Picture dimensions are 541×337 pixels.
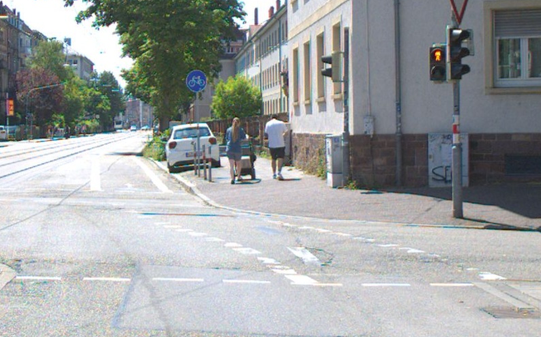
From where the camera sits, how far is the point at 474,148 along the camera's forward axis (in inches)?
903

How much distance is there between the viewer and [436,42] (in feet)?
75.7

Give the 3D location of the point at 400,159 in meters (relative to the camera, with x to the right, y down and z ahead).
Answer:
(2.69, -0.18, 23.23)

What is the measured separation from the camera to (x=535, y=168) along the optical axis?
2268 centimetres

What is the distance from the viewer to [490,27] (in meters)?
22.8

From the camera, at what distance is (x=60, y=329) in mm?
8375

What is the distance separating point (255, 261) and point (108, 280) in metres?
2.23

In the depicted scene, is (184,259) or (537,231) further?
(537,231)

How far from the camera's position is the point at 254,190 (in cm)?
2495

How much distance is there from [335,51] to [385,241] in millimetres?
9316

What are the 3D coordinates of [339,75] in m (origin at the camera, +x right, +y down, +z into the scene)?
(1.61, -2.10, 26.15)

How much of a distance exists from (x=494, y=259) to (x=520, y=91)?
10.4 meters

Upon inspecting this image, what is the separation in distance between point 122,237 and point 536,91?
10.9m

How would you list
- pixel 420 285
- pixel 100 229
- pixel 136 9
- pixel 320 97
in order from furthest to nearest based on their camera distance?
pixel 136 9
pixel 320 97
pixel 100 229
pixel 420 285

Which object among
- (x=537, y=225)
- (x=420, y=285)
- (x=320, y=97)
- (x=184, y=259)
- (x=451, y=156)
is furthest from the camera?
(x=320, y=97)

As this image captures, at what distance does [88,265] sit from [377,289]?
3.12m

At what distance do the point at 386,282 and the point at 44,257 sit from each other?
384 cm

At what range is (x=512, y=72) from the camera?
75.8 ft

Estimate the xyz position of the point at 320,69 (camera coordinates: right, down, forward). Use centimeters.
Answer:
(131, -247, 2881)

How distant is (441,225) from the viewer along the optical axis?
18037 mm

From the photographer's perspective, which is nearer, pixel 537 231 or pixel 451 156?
pixel 537 231

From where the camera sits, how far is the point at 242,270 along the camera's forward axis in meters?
11.9
